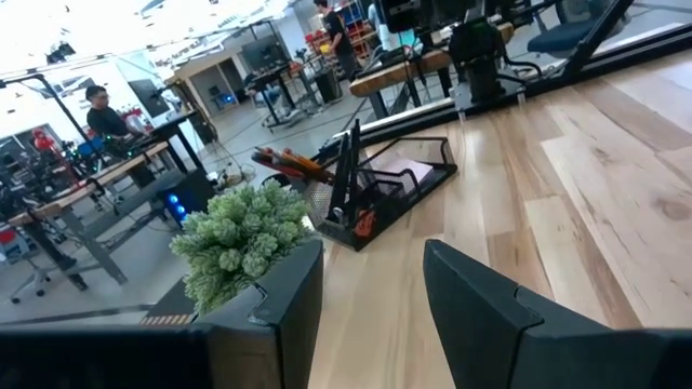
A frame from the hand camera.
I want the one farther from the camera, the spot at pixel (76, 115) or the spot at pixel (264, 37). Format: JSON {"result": "spot at pixel (264, 37)"}
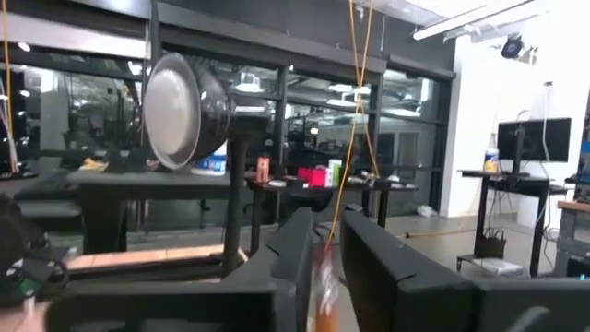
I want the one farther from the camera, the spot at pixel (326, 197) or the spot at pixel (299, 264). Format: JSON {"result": "spot at pixel (326, 197)"}
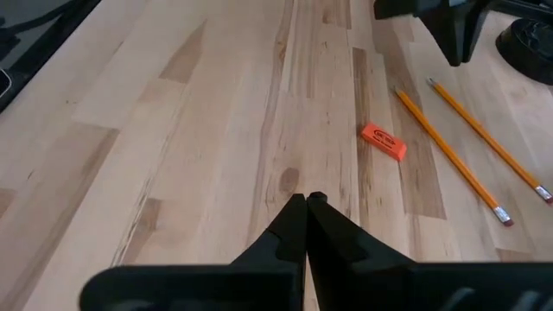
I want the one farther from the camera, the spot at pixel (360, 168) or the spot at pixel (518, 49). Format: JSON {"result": "spot at pixel (518, 49)"}
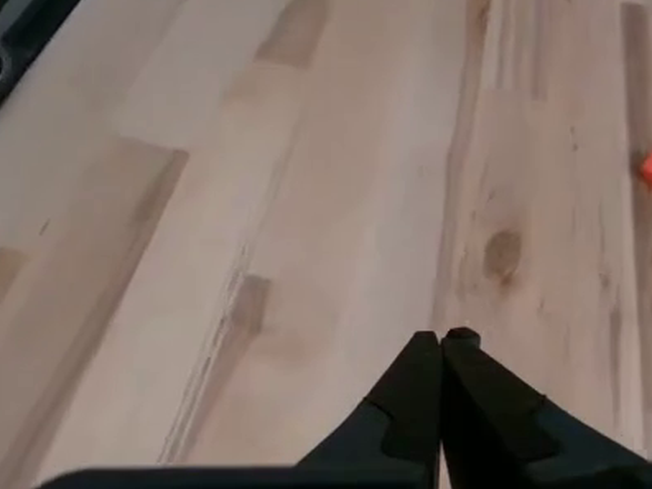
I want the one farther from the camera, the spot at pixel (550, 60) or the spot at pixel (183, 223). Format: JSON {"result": "spot at pixel (550, 60)"}
